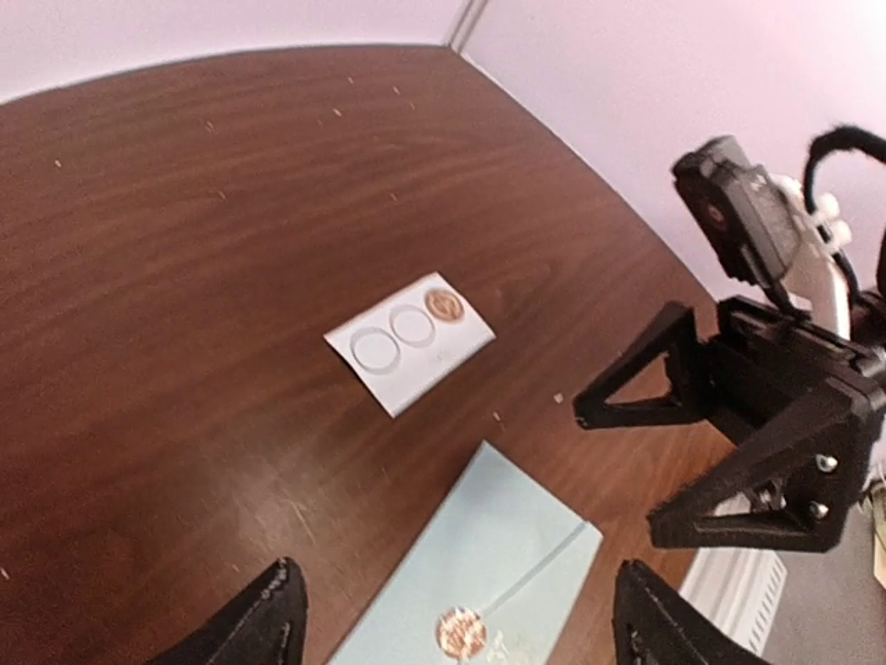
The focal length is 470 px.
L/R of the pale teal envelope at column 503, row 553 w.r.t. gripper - right
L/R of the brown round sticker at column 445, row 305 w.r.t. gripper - left
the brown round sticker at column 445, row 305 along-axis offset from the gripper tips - 27 cm
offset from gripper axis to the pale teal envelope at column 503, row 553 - 3 cm right / 14 cm down
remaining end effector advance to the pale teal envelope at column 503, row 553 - 13 cm
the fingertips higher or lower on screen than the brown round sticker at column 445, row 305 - lower
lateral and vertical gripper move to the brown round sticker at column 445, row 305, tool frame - 1 cm left / 3 cm down
